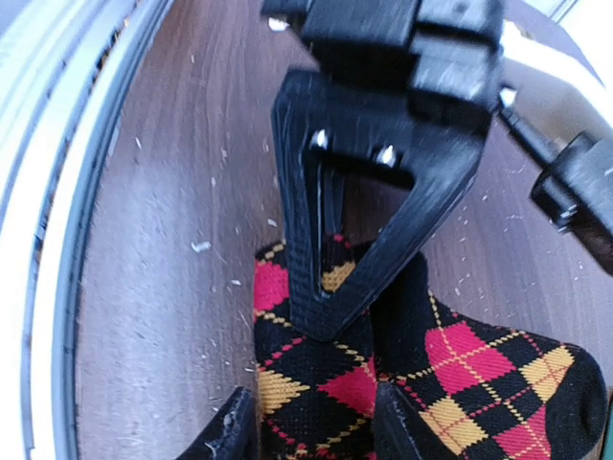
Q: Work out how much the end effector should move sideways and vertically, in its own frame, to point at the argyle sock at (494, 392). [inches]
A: 3.3 to the right, 1.3 down
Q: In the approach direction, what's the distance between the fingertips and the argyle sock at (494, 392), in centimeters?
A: 1.9
